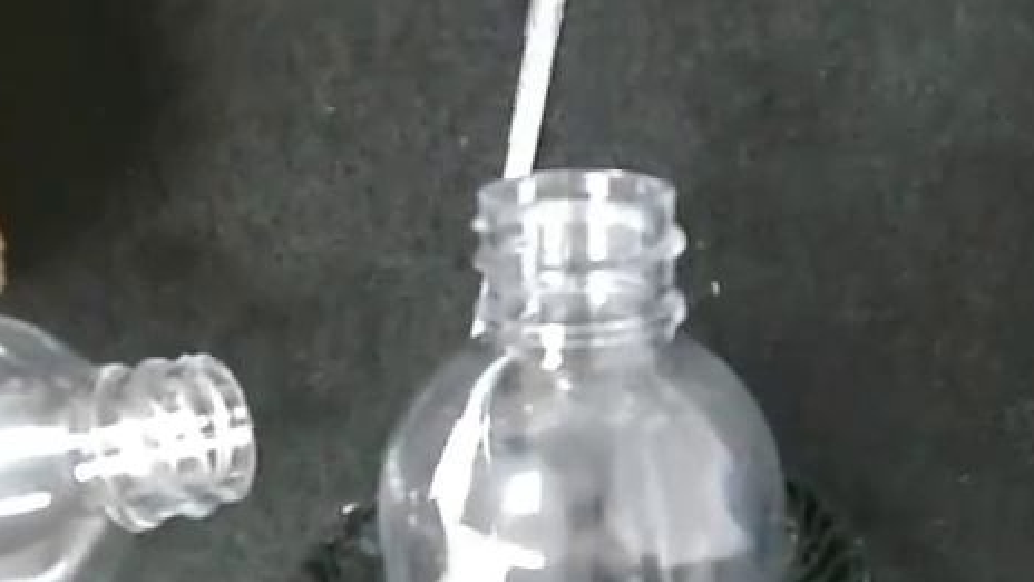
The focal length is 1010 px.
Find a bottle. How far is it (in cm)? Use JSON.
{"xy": [582, 487], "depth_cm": 10.9}
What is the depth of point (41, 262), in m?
0.140
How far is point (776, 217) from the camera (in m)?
0.139
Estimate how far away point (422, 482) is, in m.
0.113
